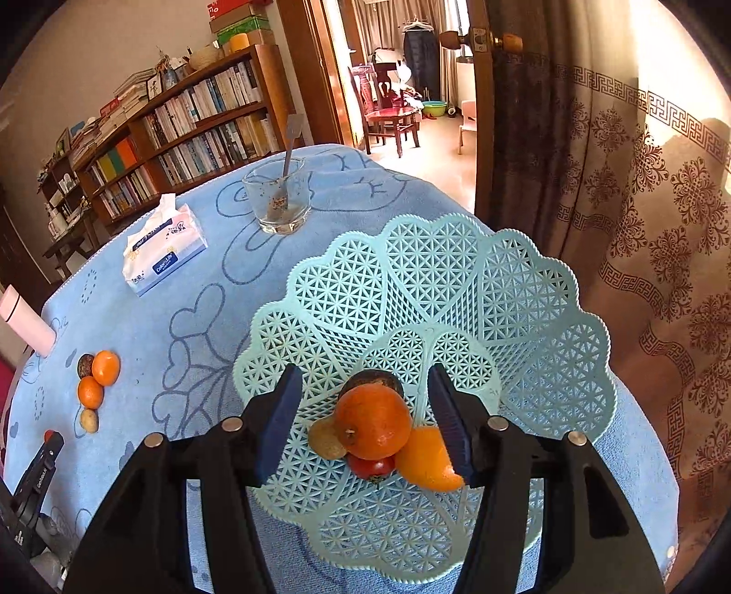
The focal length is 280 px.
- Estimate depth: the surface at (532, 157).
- approx. 716 mm
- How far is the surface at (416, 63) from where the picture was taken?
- approx. 3034 mm
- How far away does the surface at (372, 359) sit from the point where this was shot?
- approx. 196 mm
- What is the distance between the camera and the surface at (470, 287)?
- approx. 191 mm
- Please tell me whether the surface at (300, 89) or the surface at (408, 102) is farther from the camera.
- the surface at (408, 102)
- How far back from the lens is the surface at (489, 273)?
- approx. 180 mm
